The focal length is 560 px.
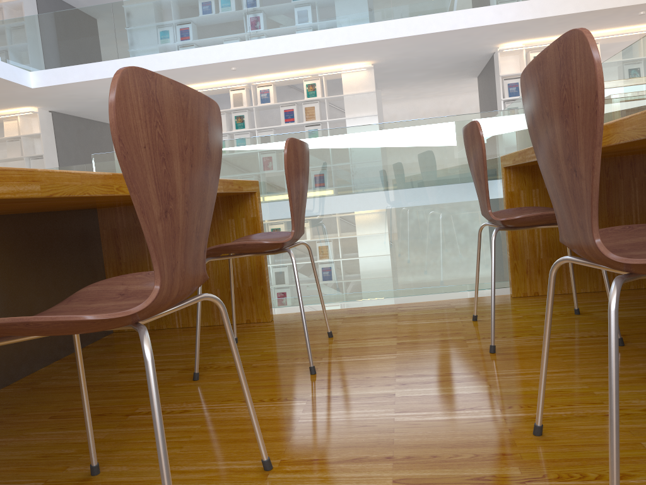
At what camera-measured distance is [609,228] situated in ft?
3.42

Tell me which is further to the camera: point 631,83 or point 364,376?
point 631,83

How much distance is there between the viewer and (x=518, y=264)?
93.7 inches

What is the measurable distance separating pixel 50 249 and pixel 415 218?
1.48 m

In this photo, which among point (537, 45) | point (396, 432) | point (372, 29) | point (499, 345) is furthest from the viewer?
point (537, 45)

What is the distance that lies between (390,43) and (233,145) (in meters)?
5.19

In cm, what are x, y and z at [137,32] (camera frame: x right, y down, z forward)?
(-244, -277, 738)

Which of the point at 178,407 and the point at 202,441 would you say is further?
the point at 178,407

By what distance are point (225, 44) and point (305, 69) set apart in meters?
1.36

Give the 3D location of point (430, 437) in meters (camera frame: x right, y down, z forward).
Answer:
(0.22, 0.40, 1.15)

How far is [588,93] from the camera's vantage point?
2.28 feet

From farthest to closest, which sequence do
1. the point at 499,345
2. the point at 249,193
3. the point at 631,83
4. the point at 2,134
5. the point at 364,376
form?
the point at 2,134, the point at 631,83, the point at 249,193, the point at 499,345, the point at 364,376

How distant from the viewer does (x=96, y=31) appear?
746 centimetres

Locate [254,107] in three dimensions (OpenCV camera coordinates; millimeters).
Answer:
(-1019, -2014, 8325)

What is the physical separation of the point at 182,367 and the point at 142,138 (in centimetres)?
129

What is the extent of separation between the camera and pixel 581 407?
122 centimetres

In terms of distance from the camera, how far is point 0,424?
1475 millimetres

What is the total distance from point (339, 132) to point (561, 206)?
1.62m

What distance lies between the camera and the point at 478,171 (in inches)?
68.2

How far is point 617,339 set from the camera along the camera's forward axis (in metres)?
0.73

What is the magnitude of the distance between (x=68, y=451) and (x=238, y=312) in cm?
118

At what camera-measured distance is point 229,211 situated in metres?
2.37

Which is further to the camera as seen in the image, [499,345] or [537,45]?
[537,45]
